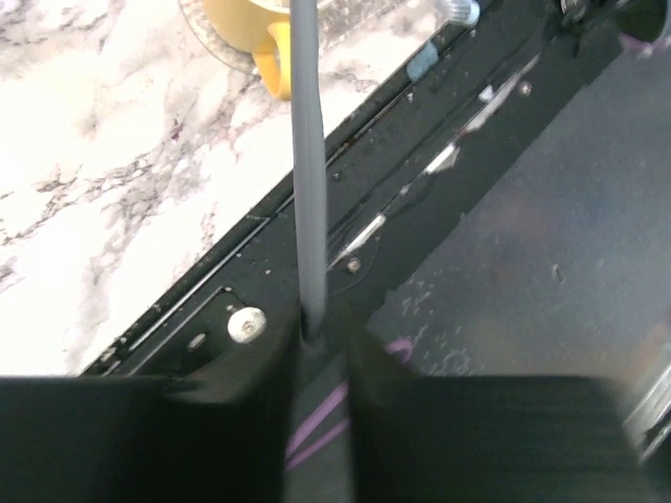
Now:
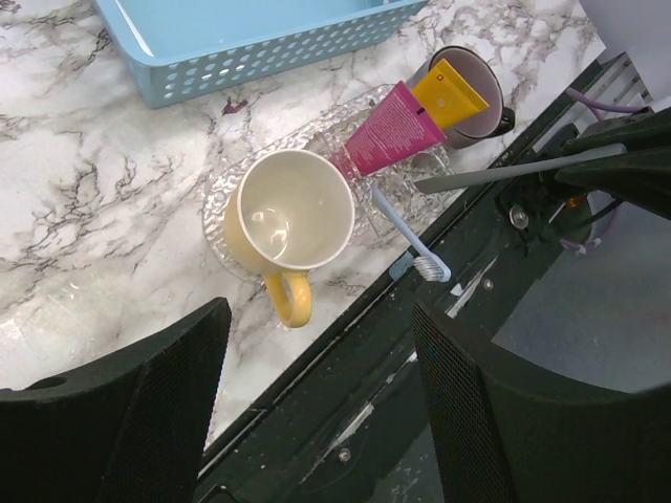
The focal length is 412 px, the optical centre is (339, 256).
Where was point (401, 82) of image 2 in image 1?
out of view
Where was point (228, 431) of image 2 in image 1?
[228, 236]
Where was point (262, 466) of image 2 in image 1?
[267, 271]
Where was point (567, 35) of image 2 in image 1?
out of view
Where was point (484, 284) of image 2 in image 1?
[521, 88]
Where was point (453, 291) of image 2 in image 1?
[482, 95]
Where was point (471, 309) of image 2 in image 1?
[502, 118]
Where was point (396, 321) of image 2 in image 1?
[414, 126]
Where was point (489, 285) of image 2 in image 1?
[525, 89]
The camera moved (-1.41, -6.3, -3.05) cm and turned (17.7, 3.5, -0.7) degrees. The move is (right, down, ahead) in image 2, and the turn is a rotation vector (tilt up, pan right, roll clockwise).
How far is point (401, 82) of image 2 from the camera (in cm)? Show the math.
Match in image 1: out of view, so can't triangulate
Estimated depth ≈ 25.1 cm
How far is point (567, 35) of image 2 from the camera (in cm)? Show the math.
Match in image 1: out of view, so can't triangulate
Estimated depth ≈ 60.6 cm
